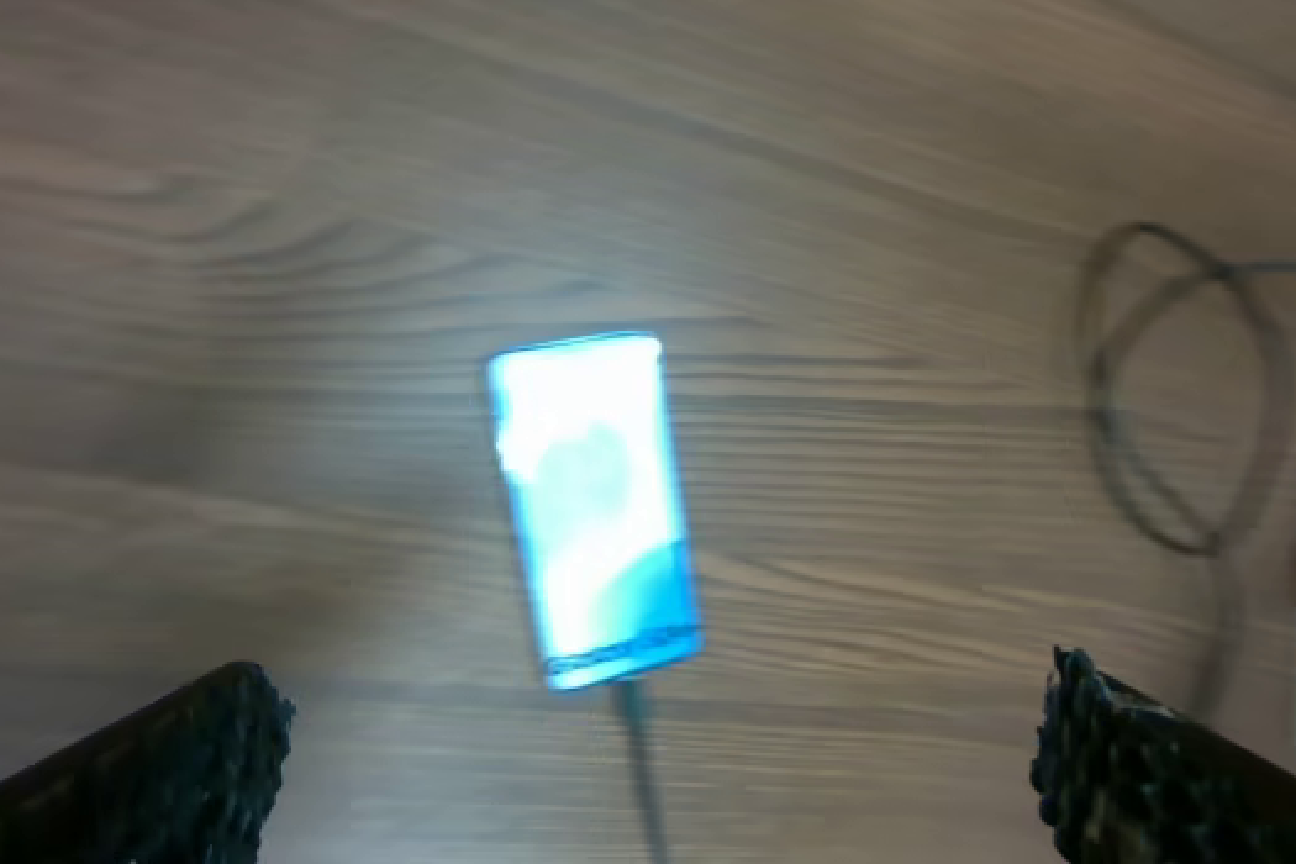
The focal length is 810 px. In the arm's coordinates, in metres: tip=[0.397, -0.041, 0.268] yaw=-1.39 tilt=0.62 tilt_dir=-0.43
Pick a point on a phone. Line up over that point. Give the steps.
Phone: pixel (586, 457)
Going straight down, the gripper lands at: (428, 520)
Error right in the picture ~ 0.068 m
Error up in the picture ~ 0.028 m
Picture right, in the arm's axes = (cos(yaw), sin(yaw)) = (cos(-1.39), sin(-1.39)) = (0.180, -0.984)
Picture up, in the arm's axes = (-sin(yaw), cos(yaw)) = (0.984, 0.180)
Move = error right * picture right + error up * picture up = 0.068 * (0.180, -0.984) + 0.028 * (0.984, 0.180) = (0.040, -0.062) m
Goal = tip + move = (0.397, -0.041) + (0.040, -0.062) = (0.437, -0.103) m
Length of the move = sqrt(0.040**2 + (-0.062)**2) = 0.074 m
Lined up to begin with (within 0.02 m)? 0.074 >= 0.02, so no
